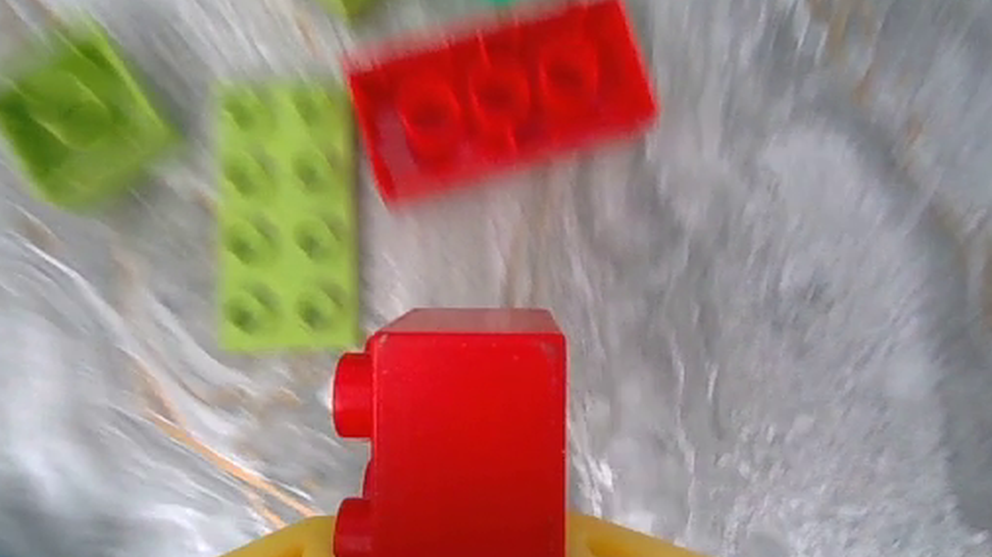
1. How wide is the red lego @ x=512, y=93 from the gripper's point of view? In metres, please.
About 0.031 m.
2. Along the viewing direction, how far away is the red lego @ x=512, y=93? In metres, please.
About 0.171 m.
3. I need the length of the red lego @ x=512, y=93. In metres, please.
About 0.063 m.
